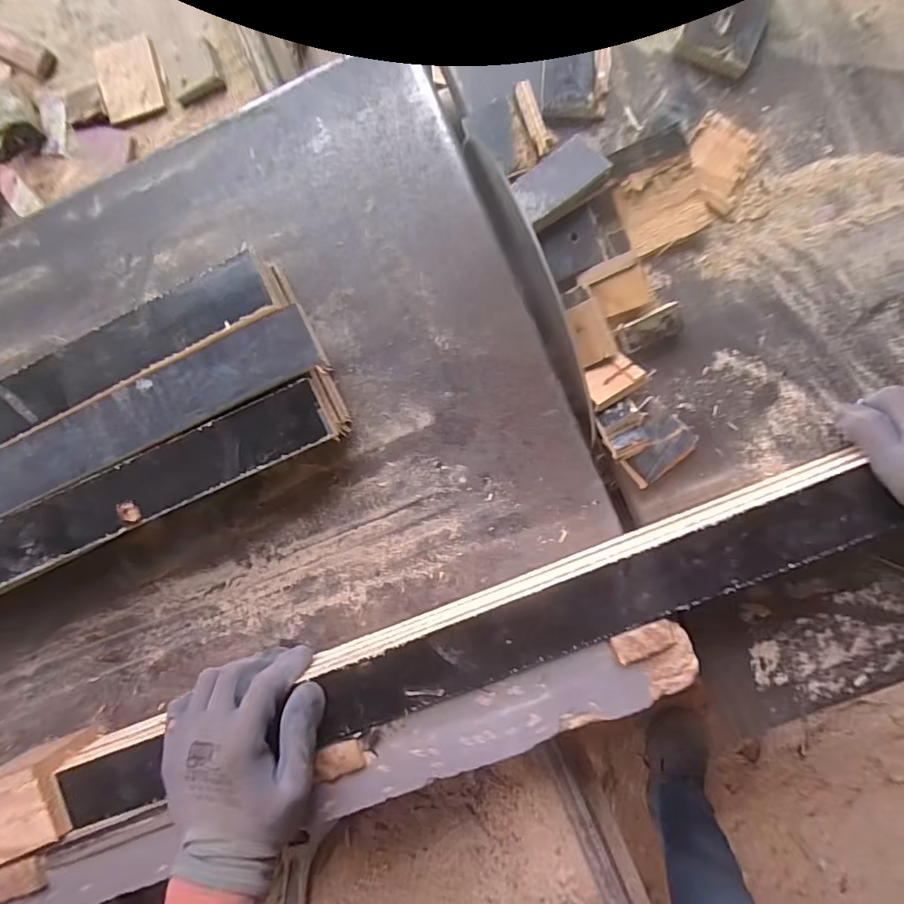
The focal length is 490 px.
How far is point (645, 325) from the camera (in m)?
0.38
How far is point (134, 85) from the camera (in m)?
0.50
